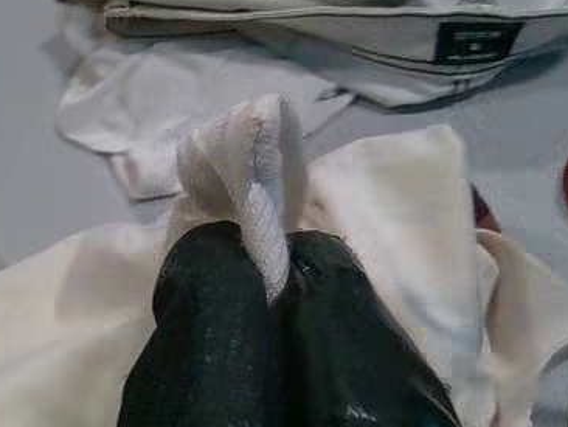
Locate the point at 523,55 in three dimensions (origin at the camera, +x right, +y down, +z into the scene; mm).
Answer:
(129, -85, 355)

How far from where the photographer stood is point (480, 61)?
33.2 cm

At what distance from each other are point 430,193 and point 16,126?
26.9 cm

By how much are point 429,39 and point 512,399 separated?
0.614 ft

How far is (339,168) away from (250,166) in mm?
140

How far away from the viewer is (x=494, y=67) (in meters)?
0.340

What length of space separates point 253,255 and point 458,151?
0.152 meters

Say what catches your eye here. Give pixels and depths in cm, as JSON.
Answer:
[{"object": "white garment", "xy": [242, 182], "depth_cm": 8.3}]

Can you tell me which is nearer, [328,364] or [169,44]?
[328,364]

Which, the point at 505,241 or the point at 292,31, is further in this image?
the point at 292,31

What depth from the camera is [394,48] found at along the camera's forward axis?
0.333 metres

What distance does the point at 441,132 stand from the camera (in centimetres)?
22.0

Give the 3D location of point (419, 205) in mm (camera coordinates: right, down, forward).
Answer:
(43, -2, 208)

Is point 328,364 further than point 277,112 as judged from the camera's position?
No

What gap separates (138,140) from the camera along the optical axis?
343 millimetres

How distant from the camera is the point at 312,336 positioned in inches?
2.63

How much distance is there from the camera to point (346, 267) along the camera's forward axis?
76 mm

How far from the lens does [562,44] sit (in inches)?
14.55
